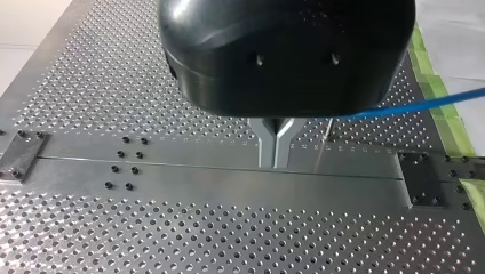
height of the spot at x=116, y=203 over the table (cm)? About 0.0 cm.
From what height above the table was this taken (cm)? About 44.2 cm.
